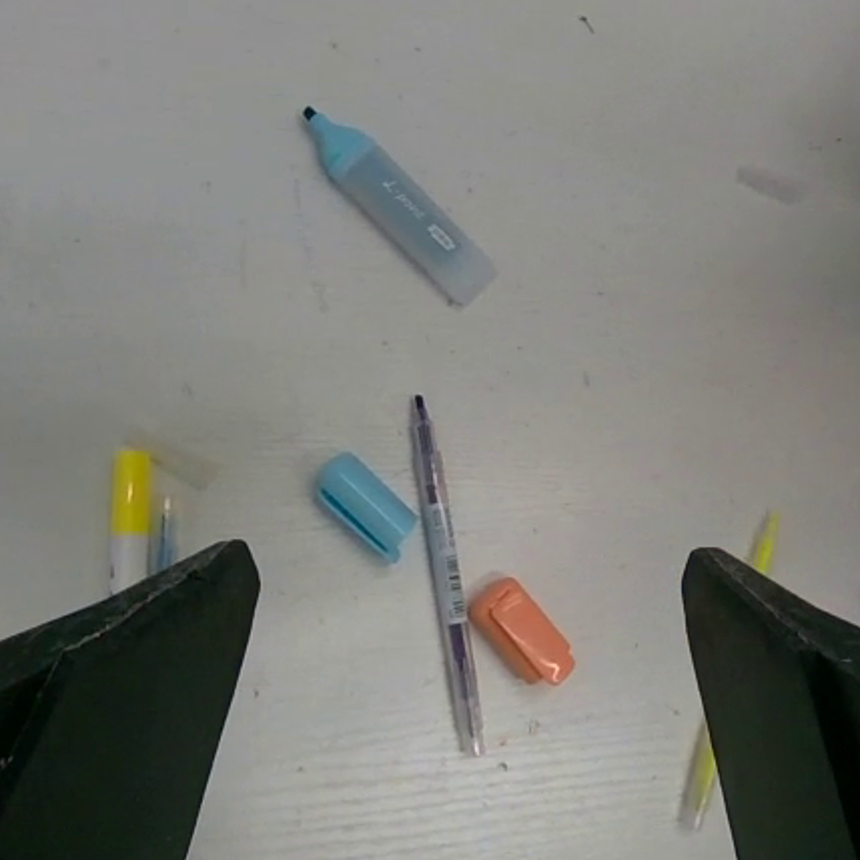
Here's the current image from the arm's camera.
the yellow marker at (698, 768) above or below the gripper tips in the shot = below
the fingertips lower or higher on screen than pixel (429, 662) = higher
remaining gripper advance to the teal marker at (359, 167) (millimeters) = 218
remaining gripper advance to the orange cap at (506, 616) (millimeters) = 71
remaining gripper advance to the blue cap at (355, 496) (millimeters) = 98
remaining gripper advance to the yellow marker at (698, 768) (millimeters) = 36
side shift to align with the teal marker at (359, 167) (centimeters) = left 5.1
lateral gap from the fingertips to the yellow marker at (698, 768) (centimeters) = right 9.4
